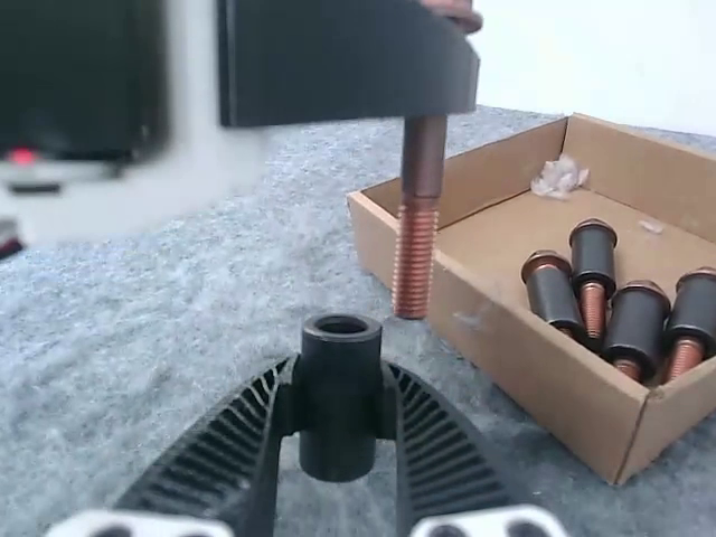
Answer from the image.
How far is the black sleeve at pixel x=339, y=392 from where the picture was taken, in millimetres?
About 112 millimetres
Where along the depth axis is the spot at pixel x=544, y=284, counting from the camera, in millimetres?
About 212 millimetres
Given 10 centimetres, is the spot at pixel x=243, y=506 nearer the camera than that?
Yep
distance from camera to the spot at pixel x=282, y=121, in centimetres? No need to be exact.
About 6 centimetres
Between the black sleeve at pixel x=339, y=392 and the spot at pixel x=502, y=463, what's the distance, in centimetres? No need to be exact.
About 4 centimetres
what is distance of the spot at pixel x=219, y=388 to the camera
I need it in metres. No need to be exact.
About 0.20 metres
